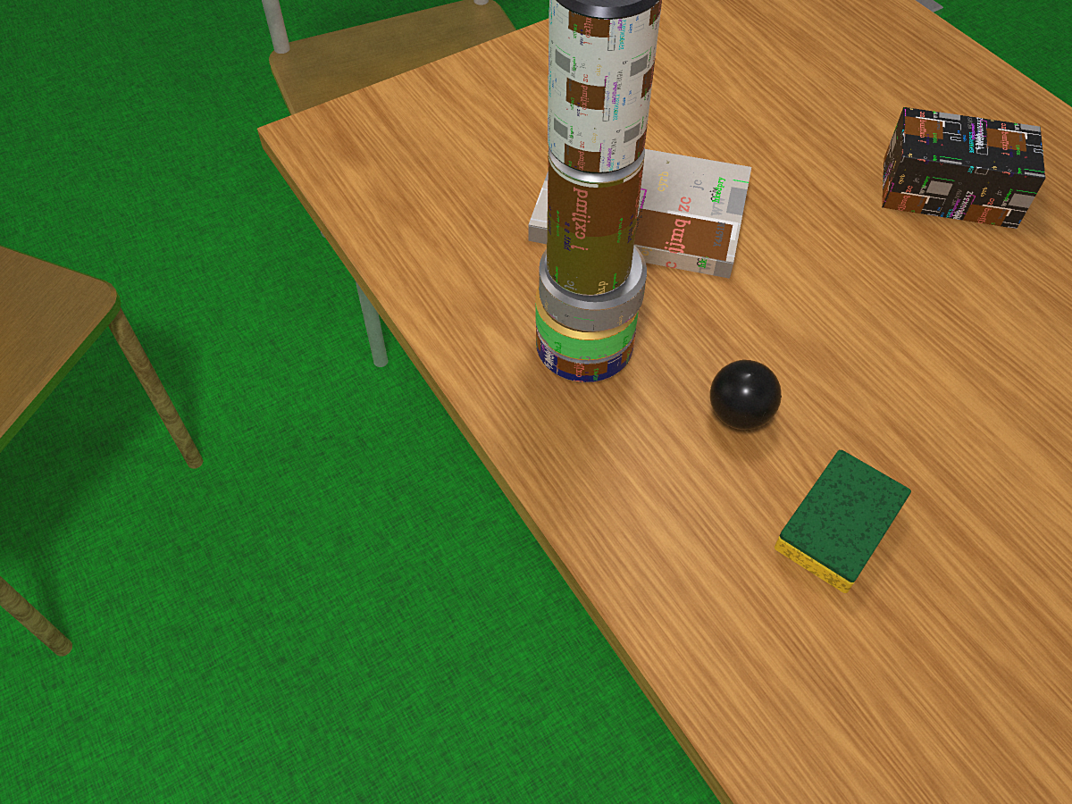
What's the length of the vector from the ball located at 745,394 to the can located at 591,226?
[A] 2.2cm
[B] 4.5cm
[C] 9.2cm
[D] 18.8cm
[D] 18.8cm

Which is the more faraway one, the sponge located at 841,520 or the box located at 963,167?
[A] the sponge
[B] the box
[B] the box

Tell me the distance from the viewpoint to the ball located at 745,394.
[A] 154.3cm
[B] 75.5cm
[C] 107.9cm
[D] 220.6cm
[B] 75.5cm

